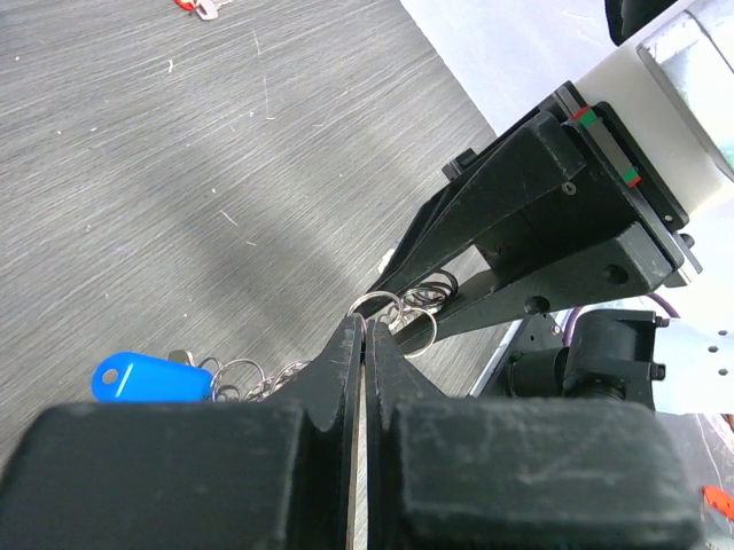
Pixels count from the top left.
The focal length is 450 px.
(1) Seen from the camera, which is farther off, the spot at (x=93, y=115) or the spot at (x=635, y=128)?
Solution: the spot at (x=93, y=115)
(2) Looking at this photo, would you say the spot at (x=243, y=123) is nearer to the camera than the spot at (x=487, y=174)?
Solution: no
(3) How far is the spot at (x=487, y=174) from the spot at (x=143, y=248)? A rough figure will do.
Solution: around 26 cm
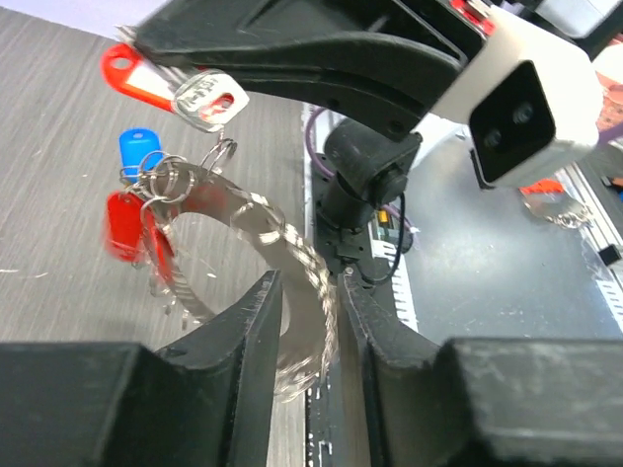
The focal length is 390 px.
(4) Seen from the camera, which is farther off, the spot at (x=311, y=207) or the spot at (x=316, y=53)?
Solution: the spot at (x=311, y=207)
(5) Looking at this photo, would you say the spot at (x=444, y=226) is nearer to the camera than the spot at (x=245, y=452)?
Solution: no
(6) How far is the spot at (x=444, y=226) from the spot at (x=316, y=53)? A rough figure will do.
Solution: around 44 cm
